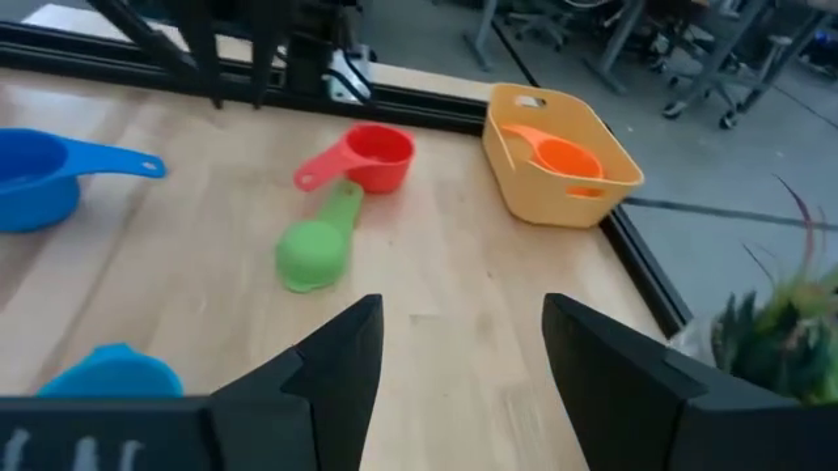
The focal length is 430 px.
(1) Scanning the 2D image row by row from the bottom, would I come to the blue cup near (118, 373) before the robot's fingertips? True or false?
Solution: True.
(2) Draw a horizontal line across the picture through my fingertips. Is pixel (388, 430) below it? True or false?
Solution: True.
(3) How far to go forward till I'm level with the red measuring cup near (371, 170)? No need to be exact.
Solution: 0.33m.
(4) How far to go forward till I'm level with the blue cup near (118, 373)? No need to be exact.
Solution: 0.10m.
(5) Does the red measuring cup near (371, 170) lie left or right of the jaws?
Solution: Left.
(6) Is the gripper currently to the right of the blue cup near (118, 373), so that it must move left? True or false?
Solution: True.
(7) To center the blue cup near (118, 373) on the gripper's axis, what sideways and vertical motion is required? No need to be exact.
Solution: 0.18m to the left; 0.10m down.
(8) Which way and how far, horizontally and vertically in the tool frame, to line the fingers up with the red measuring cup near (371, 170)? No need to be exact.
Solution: 0.06m to the left; 0.03m down.
